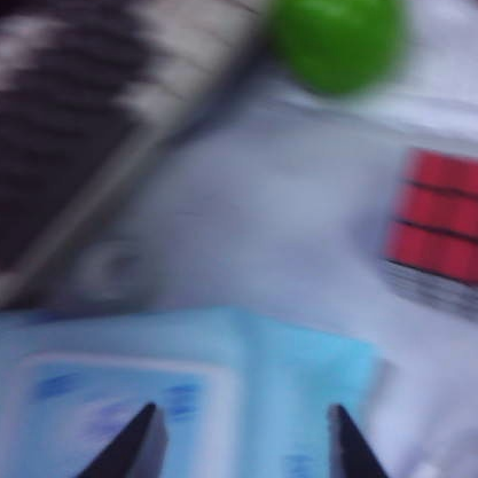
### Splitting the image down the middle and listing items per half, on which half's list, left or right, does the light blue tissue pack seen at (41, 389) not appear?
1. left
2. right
2. right

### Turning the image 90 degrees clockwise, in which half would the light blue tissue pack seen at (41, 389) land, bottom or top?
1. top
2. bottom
1. top

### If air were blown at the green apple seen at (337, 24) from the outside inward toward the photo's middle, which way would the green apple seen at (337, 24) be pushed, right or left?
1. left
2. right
1. left

